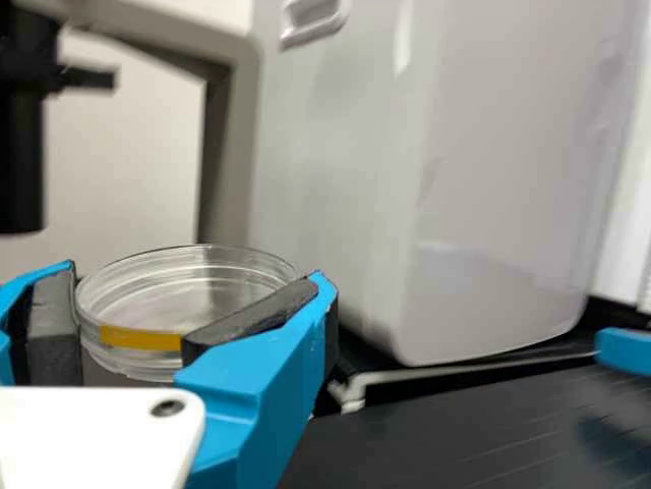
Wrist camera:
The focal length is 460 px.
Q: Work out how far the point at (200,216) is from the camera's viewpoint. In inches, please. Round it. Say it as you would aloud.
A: Thirteen inches.
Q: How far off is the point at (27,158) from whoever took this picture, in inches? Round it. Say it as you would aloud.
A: Eight inches.
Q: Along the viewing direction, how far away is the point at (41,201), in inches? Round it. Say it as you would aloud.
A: Eight inches.
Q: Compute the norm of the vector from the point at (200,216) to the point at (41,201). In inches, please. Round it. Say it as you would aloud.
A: Five inches.
